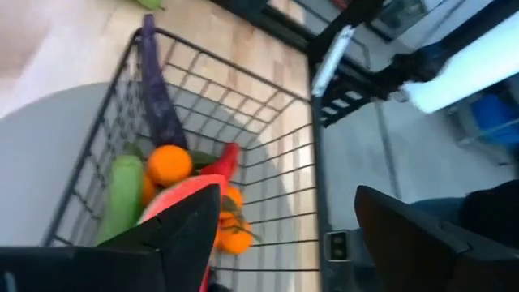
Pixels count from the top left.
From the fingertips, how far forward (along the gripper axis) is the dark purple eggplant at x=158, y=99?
183 millimeters forward.
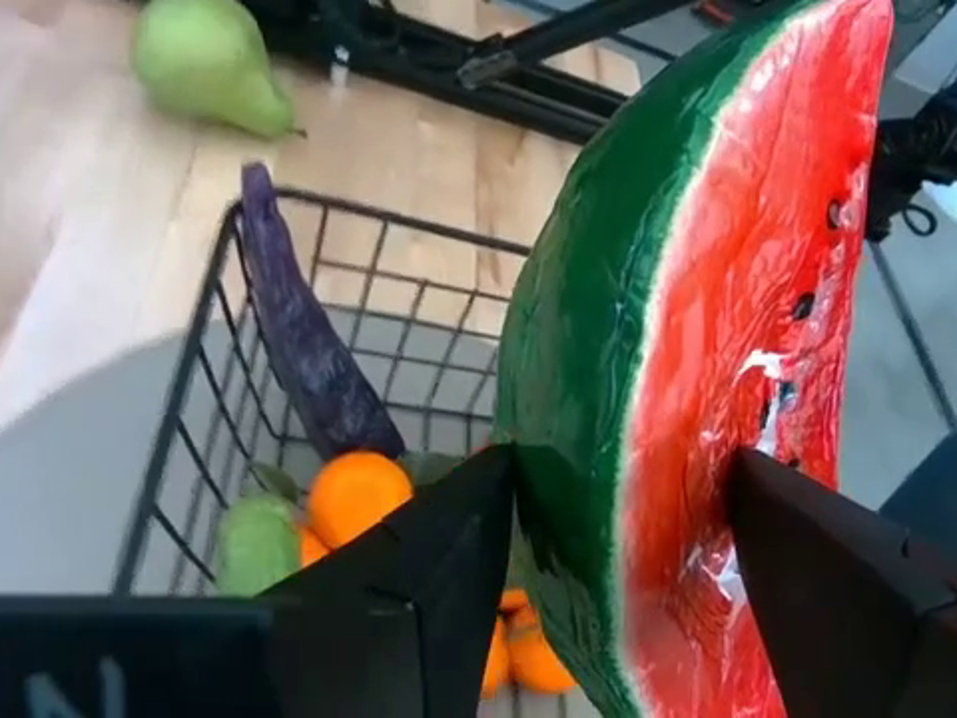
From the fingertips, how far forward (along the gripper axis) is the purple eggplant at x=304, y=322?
176 millimeters forward.
